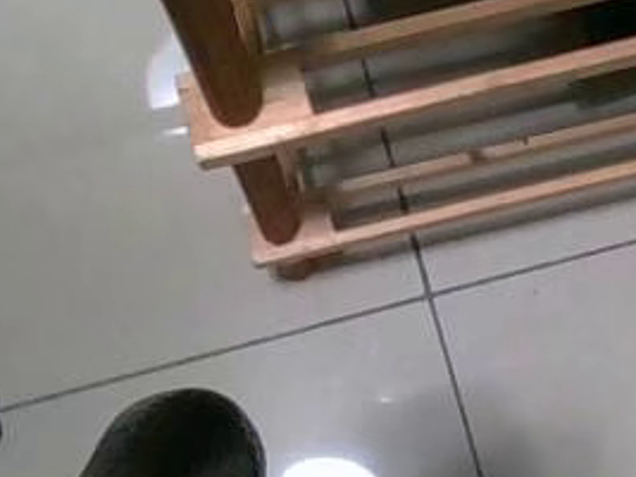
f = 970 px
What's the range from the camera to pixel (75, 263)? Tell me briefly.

70.5cm, roughly.

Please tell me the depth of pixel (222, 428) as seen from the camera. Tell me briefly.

Roughly 9.5cm from the viewpoint.

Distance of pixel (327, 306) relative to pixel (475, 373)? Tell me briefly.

Looks like 11.3cm.

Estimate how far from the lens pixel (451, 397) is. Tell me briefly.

Its depth is about 66.0cm.

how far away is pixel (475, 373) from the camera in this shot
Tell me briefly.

Around 66.2cm.

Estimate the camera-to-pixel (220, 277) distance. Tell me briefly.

Pixel (220, 277) sits about 69.2cm away.

